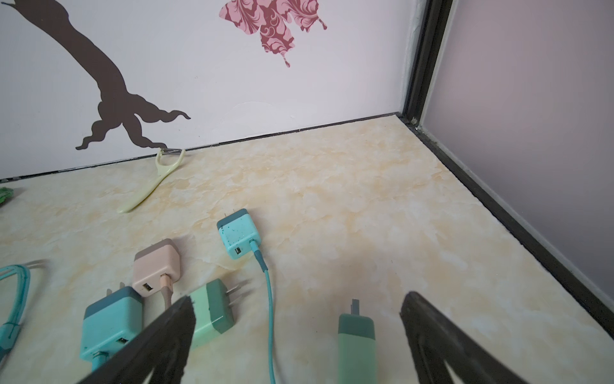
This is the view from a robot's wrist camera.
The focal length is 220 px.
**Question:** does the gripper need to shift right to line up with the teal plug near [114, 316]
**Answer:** no

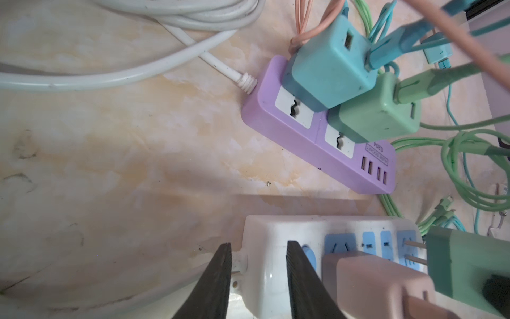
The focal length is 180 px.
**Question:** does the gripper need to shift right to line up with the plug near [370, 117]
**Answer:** yes

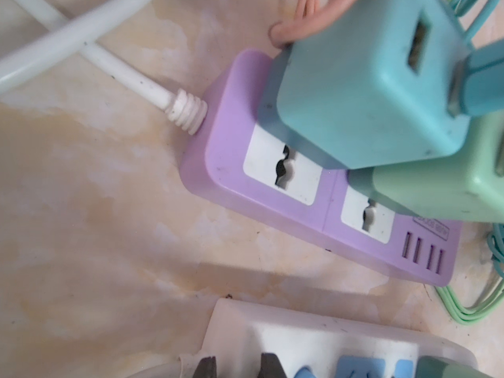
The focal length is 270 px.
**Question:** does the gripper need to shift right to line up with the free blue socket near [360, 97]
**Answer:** yes

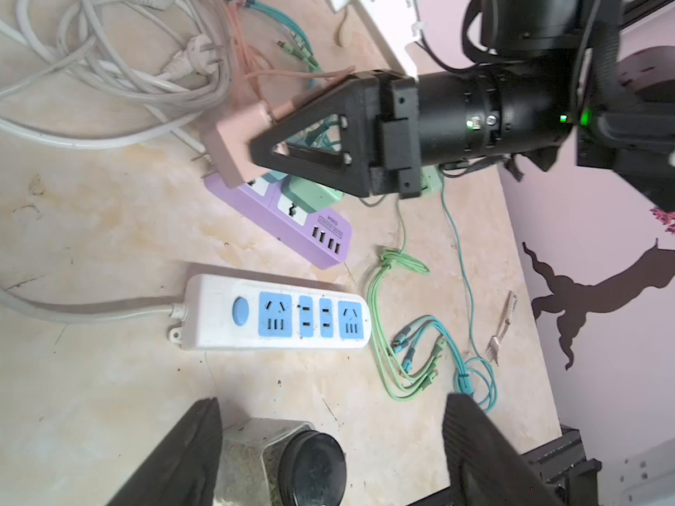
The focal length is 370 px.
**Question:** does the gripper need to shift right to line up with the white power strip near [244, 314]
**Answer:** no

